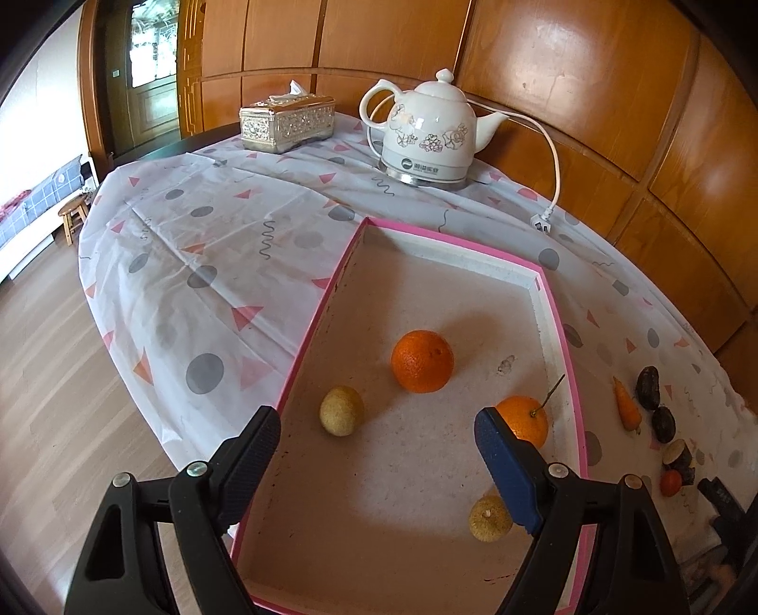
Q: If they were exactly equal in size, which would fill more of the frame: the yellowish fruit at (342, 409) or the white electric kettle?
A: the yellowish fruit
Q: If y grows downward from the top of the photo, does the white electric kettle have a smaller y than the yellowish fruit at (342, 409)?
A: yes
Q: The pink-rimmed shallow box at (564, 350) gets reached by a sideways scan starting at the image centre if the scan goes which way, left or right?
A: right
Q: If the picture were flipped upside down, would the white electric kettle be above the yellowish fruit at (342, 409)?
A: no
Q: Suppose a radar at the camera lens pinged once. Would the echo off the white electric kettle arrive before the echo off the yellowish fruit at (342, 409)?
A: no
